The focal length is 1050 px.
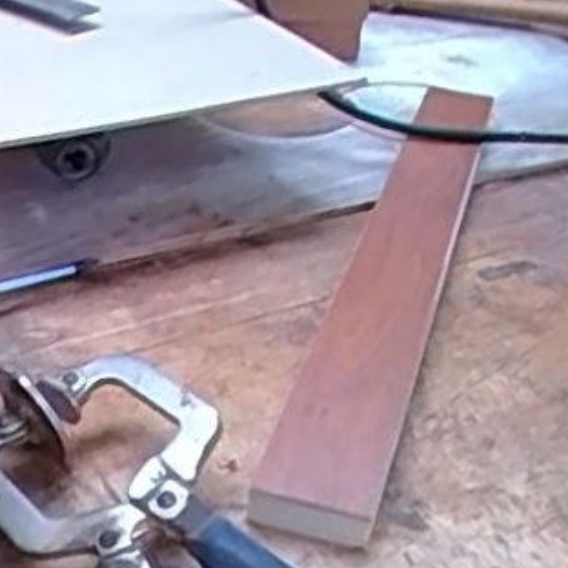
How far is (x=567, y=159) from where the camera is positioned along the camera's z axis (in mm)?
684

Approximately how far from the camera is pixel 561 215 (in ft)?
2.06

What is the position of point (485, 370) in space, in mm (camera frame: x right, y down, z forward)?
(93, 40, 489)

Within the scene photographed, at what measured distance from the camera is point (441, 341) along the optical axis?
506 mm

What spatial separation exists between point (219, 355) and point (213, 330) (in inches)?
0.74

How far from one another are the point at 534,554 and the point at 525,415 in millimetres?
83

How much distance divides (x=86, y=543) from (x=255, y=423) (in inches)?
4.31

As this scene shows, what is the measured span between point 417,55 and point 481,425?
0.45m

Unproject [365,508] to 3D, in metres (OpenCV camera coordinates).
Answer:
(0.030, 0.083, 0.385)

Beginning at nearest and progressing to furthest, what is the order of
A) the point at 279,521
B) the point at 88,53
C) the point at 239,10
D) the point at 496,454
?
1. the point at 279,521
2. the point at 496,454
3. the point at 88,53
4. the point at 239,10

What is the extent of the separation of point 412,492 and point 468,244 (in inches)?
8.22

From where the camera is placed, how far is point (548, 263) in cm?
57.8

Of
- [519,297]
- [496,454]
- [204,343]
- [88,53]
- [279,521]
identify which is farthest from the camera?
[88,53]

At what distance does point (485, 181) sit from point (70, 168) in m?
0.26

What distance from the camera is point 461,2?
914mm

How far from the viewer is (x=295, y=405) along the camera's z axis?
0.42 m

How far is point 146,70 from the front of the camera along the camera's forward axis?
1.941 feet

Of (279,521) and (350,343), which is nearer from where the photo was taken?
(279,521)

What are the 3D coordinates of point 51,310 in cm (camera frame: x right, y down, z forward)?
(-11.2, 1.3, 50.3)

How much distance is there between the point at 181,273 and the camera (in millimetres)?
541

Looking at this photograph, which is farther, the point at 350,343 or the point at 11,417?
the point at 350,343

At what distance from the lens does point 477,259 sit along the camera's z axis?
0.58m

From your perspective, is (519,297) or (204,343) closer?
(204,343)
